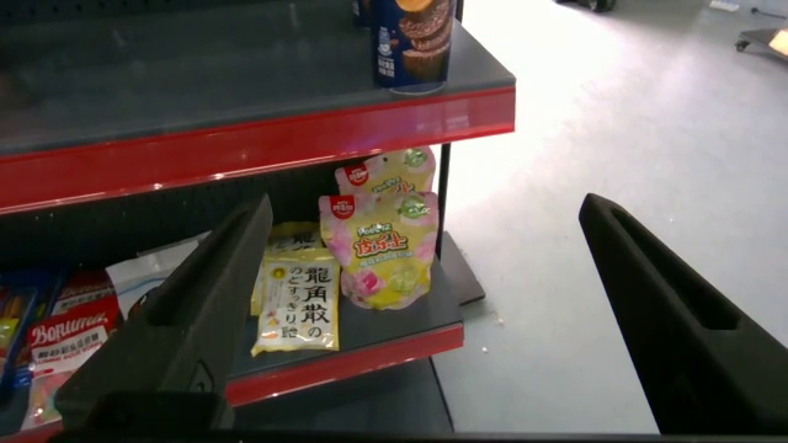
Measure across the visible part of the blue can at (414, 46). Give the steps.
Actual span ≈ 6.2 cm
Endpoints: (372, 46), (450, 46)
Span in pixels = 450 - 372 = 78 px
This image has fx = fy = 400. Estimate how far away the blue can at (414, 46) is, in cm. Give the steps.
Depth = focal length · actual span / span in pixels = 400 · 6.2 / 78 = 31.8 cm
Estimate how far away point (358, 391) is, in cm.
94.3
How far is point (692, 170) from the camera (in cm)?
173.4
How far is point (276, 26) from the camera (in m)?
0.444
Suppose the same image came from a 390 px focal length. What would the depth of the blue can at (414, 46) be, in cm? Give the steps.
Depth = focal length · actual span / span in pixels = 390 · 6.2 / 78 = 31.0 cm
